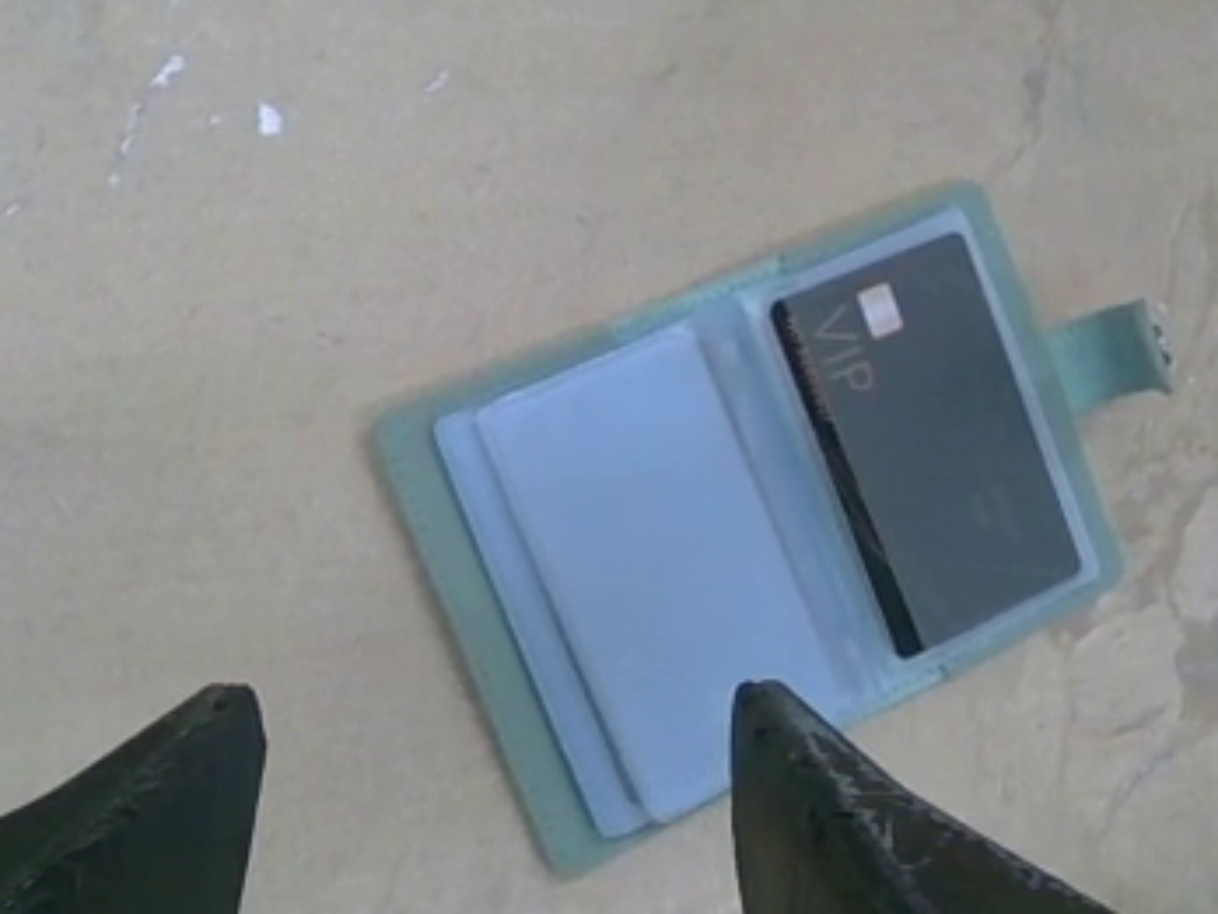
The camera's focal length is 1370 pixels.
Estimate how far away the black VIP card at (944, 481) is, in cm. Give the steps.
Actual span ≈ 8.5 cm
Edge pixels: (865, 268), (995, 616)
Span in the image = √((995 - 865)² + (616 - 268)²) = 371 px
Distance from the camera = focal length × actual span / span in the image = 1370 × 8.5 / 371 = 31.4 cm
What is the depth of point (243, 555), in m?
0.272
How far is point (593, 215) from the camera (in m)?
0.299
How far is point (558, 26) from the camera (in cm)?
30.0
